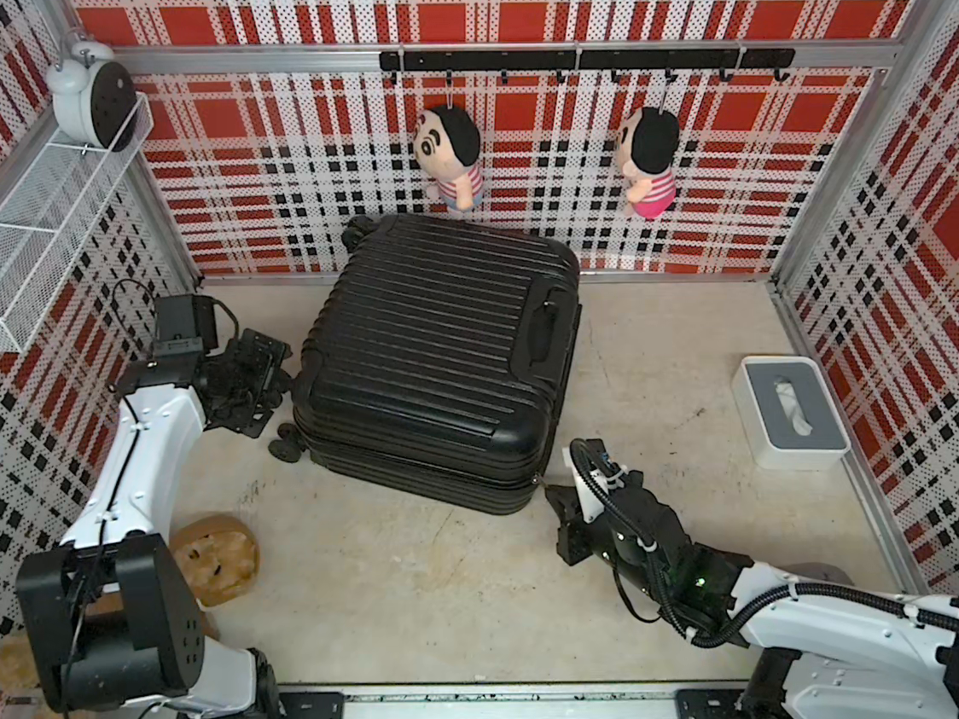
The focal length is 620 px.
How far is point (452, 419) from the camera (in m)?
0.791
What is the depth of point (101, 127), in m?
0.814
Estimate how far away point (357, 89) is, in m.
0.980
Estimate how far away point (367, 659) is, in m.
0.807
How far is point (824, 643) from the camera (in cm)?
52.9
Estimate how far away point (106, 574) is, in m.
0.450
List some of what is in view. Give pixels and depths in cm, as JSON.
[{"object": "white alarm clock", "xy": [95, 95], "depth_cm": 79.5}, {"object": "white wire mesh shelf", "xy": [3, 288], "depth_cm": 70.5}]
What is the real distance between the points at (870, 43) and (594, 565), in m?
0.854
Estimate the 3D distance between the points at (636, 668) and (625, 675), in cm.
1.7
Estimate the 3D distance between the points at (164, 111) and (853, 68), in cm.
107.5
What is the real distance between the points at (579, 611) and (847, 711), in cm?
33.3
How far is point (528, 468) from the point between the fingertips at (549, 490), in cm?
4.3
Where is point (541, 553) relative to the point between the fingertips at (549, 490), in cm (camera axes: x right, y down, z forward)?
-0.4, 10.2, 5.3
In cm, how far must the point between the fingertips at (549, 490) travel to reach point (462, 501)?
13.7
